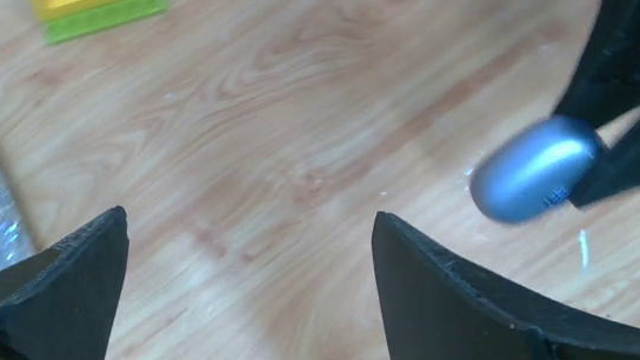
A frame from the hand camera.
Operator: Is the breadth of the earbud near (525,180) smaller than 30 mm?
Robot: No.
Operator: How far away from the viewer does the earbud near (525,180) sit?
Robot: Approximately 238 mm.
